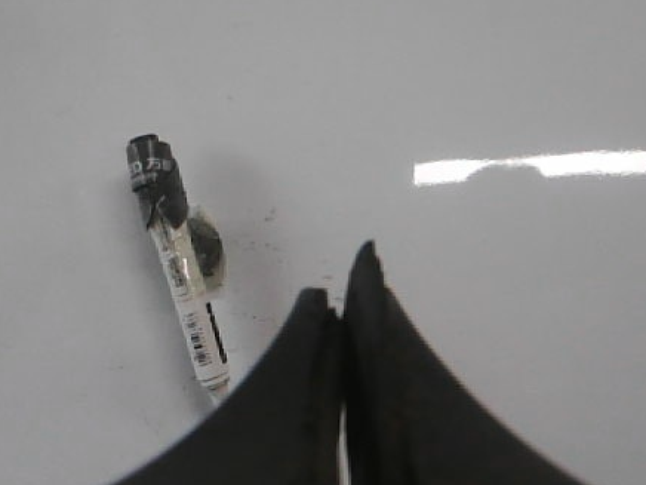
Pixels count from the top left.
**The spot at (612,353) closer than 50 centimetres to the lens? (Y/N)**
Y

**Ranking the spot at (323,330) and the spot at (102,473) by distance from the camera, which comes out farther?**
the spot at (102,473)

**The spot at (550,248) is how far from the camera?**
roughly 34.5 centimetres

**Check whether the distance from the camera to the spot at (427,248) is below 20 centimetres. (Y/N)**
N

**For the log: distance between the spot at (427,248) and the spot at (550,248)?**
roughly 5.8 centimetres

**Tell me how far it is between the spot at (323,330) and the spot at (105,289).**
roughly 27.5 centimetres

